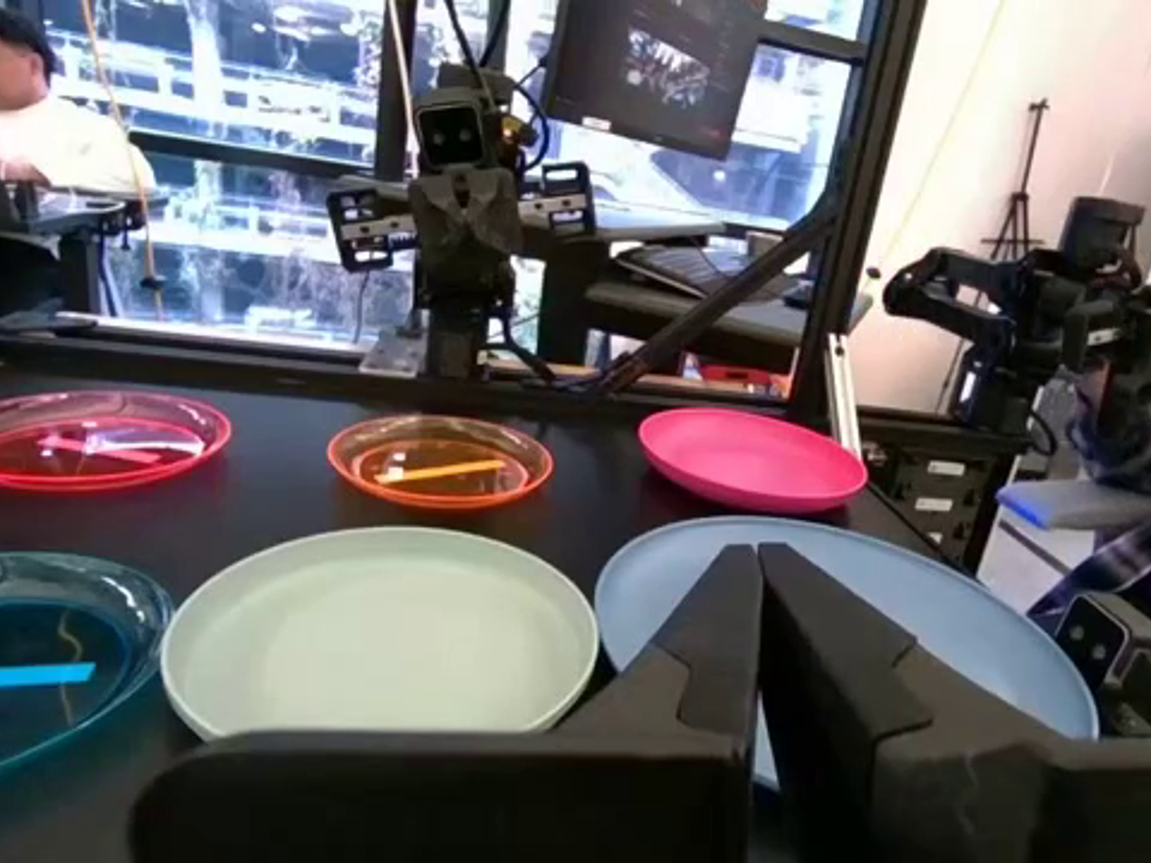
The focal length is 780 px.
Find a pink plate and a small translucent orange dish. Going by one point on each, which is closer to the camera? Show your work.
Pink plate: pixel (754, 463), depth ~ 69.4 cm
Small translucent orange dish: pixel (435, 463), depth ~ 58.1 cm
Compare the depths: 58.1 < 69.4
Closer to the camera: small translucent orange dish
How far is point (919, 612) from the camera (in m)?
0.49
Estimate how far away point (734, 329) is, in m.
1.00
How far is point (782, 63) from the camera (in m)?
3.16
